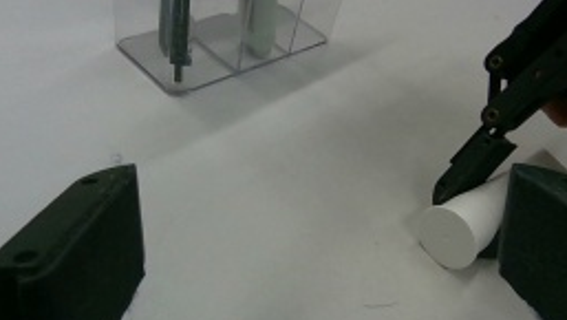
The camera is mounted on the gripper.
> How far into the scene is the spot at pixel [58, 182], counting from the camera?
approx. 19.1cm
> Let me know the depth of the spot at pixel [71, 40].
approx. 26.2cm
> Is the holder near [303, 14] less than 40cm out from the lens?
yes
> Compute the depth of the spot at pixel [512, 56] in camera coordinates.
approx. 19.6cm
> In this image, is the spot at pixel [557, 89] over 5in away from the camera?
yes
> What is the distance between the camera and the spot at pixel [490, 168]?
approx. 20.6cm
